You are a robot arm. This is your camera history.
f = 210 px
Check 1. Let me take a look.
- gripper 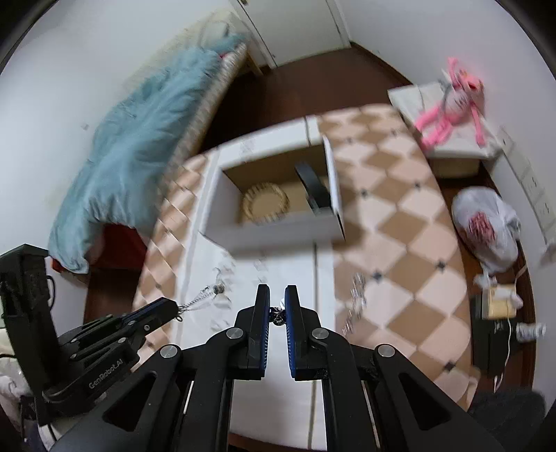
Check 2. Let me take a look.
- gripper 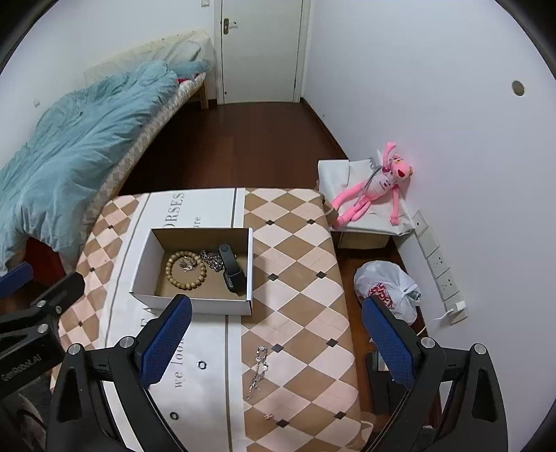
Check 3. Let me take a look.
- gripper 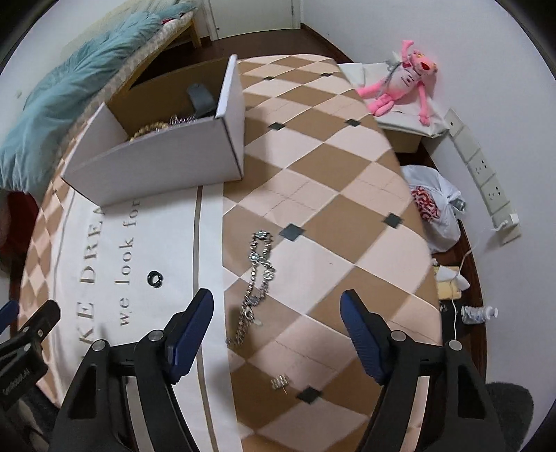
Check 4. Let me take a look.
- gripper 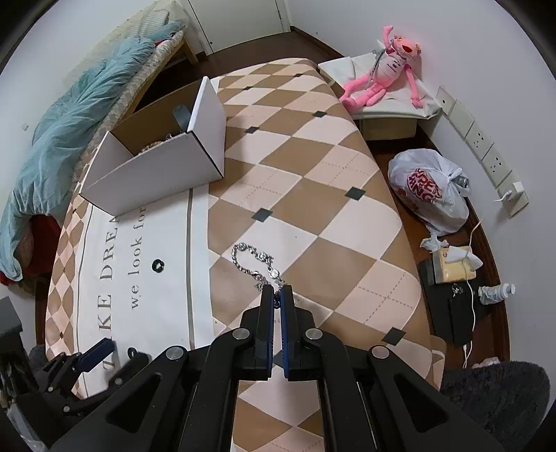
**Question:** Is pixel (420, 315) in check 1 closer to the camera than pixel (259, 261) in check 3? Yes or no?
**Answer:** No.

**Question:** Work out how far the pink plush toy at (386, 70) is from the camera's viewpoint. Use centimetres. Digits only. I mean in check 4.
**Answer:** 49.2

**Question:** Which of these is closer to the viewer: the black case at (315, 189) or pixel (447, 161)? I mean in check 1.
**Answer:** black case at (315, 189)

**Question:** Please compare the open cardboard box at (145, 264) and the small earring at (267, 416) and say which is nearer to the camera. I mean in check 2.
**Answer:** small earring

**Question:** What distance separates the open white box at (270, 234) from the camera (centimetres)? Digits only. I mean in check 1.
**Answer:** 26.5

